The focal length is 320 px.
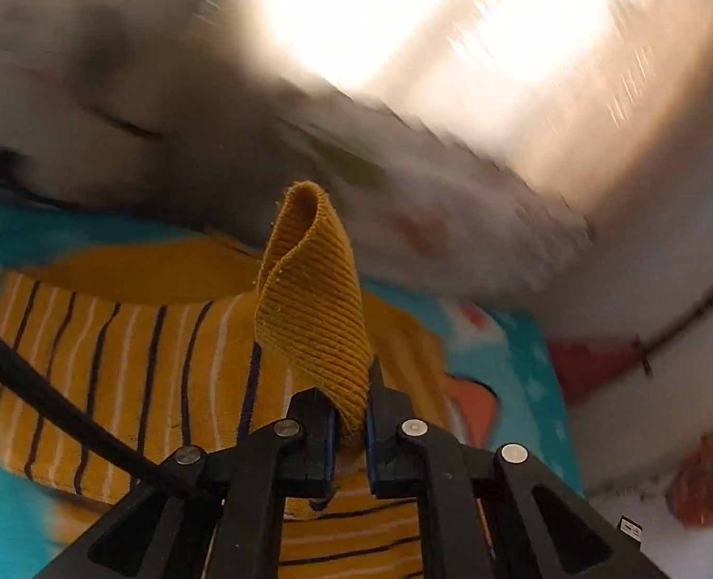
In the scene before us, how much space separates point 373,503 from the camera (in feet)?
0.73

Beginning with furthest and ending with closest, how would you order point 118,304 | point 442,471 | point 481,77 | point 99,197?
point 481,77
point 99,197
point 118,304
point 442,471

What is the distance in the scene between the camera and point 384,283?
1.355 feet

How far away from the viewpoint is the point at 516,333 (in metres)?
0.54

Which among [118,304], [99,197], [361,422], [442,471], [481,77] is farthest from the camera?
[481,77]

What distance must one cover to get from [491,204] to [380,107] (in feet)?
0.57

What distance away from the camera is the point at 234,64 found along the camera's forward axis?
223 millimetres

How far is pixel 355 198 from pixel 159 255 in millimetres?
197

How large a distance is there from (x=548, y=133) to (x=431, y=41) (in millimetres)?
219

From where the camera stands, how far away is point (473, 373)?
401mm

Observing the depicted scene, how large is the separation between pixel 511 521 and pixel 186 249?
0.29m

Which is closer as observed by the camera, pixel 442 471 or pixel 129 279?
pixel 442 471

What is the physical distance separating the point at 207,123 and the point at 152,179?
86mm

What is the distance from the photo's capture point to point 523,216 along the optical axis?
36.5 centimetres

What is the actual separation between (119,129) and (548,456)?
0.66 m

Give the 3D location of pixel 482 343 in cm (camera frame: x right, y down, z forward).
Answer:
(18.8, 8.2, 45.1)

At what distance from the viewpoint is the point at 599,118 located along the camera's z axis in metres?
0.32

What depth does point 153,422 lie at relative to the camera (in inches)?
6.61

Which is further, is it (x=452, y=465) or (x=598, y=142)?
(x=598, y=142)

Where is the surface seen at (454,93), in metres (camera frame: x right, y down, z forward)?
(0.106, -0.208, 0.285)

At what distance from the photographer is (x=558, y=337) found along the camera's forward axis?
26.41 inches

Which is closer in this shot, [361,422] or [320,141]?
[361,422]

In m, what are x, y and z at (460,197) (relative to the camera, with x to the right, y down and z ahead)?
(0.114, -0.100, 0.328)
